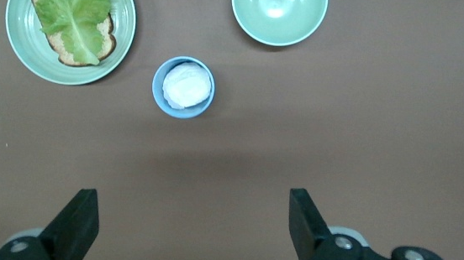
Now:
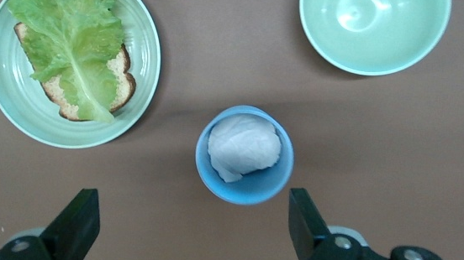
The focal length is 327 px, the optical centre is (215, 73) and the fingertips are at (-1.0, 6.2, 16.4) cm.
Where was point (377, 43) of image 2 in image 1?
[284, 25]
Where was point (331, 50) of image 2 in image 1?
[252, 27]
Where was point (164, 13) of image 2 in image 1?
out of view
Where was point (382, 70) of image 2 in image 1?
[284, 42]
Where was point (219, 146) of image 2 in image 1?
[171, 86]
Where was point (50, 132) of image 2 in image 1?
[49, 72]
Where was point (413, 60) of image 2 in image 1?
[301, 36]
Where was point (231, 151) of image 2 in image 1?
[179, 90]
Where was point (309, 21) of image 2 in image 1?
[239, 7]
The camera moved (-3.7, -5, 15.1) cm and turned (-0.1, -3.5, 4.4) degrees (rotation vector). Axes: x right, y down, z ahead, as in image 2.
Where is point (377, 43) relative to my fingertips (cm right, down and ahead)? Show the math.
Same point in image 1: (284, 25)
Lens distortion: small
Without the rotation = (284, 25) rotated by (0.1, 3.5, -4.4) degrees = (301, 18)
Shift in x = 301 − 377 = -76 px
Pixels from centre = 301 − 215 = 86 px
Depth = (focal length × move right − pixels from centre × move ahead) ÷ shift = (327 × (-3.7) − 86 × 15.1) ÷ (-76) = (-1209.9 − 1298.6) ÷ (-76) = -2508.5 ÷ (-76) = 33.0 cm
Right of the camera ≈ 16.5 cm
Down from the camera ≈ -3.1 cm
Offset = (right, down, depth) − fingertips = (16.5, -3.1, 33.0) − (-1.0, 6.2, 16.4) = (17.5, -9.3, 16.6) cm
Is that point where the fingertips would close? no
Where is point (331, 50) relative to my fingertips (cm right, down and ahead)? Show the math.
Same point in image 1: (252, 27)
Lens distortion: small
Without the rotation = (252, 27) rotated by (0.1, 3.5, -4.4) degrees = (269, 23)
Shift in x = 269 − 331 = -62 px
Pixels from centre = 269 − 215 = 54 px
Depth = (focal length × move right − pixels from centre × move ahead) ÷ shift = (327 × (-3.7) − 54 × 15.1) ÷ (-62) = (-1209.9 − 815.4) ÷ (-62) = -2025.3 ÷ (-62) = 32.7 cm
Right of the camera = (x − centre x) × depth ÷ focal length = (331 − 215) × 32.7 ÷ 327 = 11.6 cm
Down from the camera = (y − centre y) × depth ÷ focal length = (50 − 73) × 32.7 ÷ 327 = -2.3 cm
Offset = (right, down, depth) − fingertips = (11.6, -2.3, 32.7) − (-1.0, 6.2, 16.4) = (12.6, -8.5, 16.3) cm
Is that point where the fingertips would close? no
